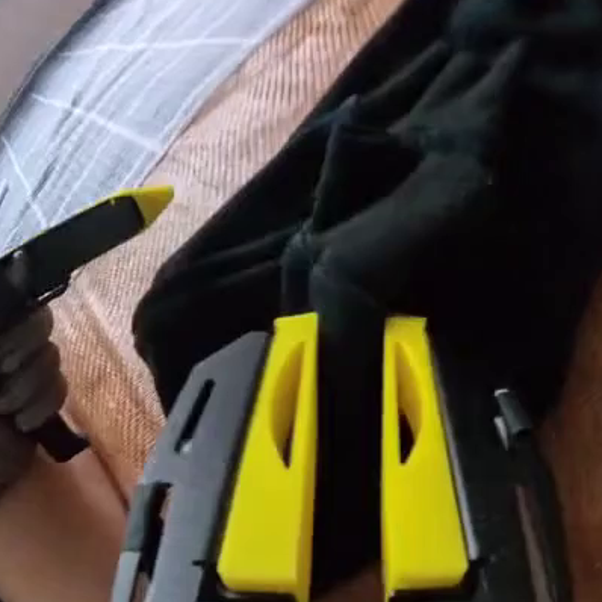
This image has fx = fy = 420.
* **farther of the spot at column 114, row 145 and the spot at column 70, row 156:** spot at column 70, row 156
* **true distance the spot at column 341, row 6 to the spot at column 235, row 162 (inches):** 10.3
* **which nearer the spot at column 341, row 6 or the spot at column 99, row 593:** spot at column 99, row 593
